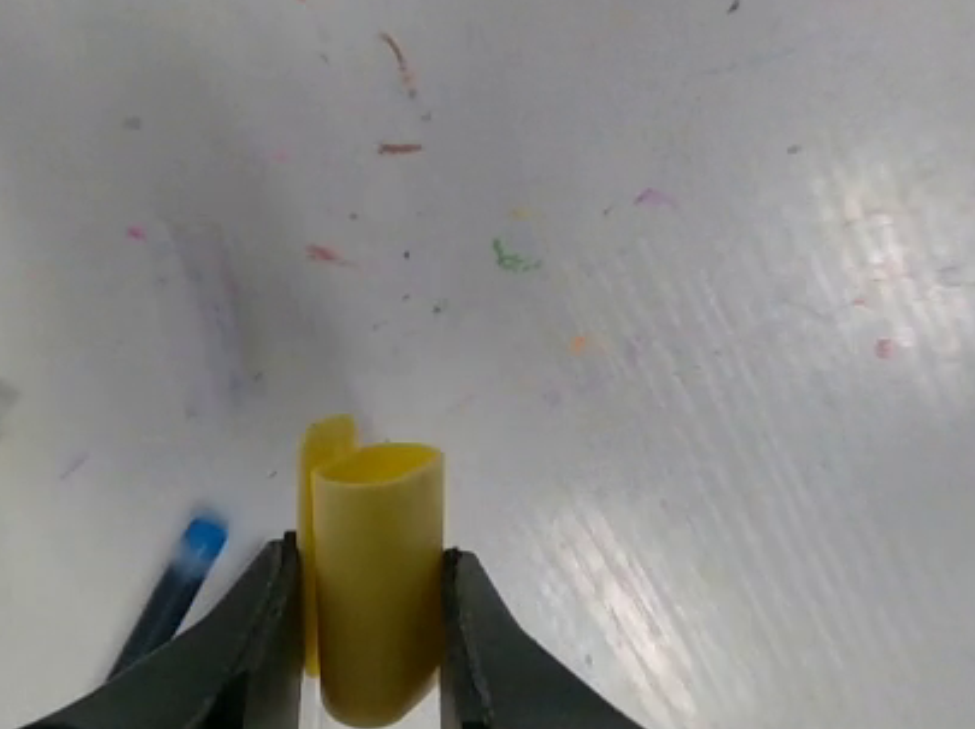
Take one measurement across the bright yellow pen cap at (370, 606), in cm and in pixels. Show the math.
Real size: about 4.2 cm
Endpoints: (370, 446), (370, 727)
Apparent size = 727 - 446 = 281 px
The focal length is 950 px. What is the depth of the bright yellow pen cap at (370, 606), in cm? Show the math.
Distance from the camera = focal length * real size / apparent size = 950 * 4.2 / 281 = 14.2 cm
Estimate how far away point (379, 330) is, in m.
0.202
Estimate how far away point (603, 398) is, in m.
0.200
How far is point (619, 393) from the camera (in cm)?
19.9
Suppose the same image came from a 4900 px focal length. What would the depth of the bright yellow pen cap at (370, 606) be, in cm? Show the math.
Distance from the camera = focal length * real size / apparent size = 4900 * 4.2 / 281 = 73.2 cm
